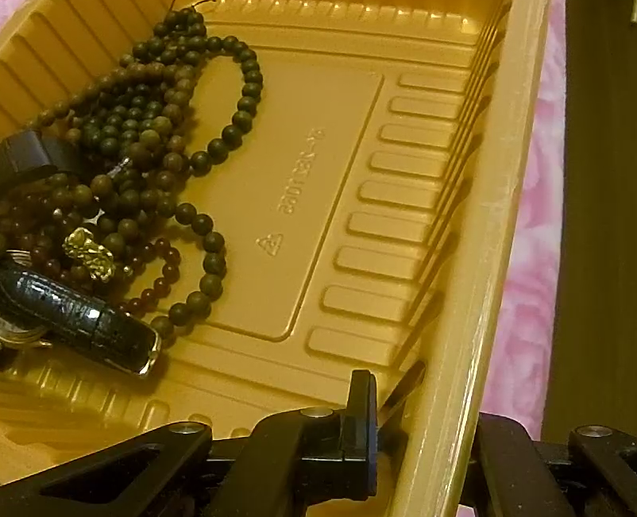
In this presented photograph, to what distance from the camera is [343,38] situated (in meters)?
0.249

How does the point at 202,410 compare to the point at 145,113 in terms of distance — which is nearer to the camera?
the point at 202,410

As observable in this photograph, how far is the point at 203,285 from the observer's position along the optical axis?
0.638ft

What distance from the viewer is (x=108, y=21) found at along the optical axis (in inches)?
9.62

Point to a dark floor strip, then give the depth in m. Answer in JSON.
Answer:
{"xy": [618, 213], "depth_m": 1.159}

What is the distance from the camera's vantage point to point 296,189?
212 mm

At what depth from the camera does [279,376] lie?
0.591ft

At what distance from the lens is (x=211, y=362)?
0.610 feet

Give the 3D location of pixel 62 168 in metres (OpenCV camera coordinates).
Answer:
(-0.086, -0.029, 0.183)

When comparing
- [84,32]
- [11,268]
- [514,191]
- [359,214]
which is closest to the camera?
[514,191]

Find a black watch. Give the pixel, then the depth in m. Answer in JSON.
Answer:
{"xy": [70, 311], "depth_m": 0.169}

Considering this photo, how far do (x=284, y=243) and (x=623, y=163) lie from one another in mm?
1261

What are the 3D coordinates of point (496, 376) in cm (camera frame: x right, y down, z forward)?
(7.7, 5.2, 24.8)

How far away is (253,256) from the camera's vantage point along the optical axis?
0.202 metres

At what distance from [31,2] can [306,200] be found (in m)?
0.146

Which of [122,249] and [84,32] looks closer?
[122,249]

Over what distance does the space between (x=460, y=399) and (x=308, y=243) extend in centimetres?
10.5

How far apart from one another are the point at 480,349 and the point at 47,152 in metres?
0.151

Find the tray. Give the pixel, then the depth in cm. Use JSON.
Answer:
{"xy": [517, 92], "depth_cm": 13.9}

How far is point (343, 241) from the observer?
19.9 centimetres
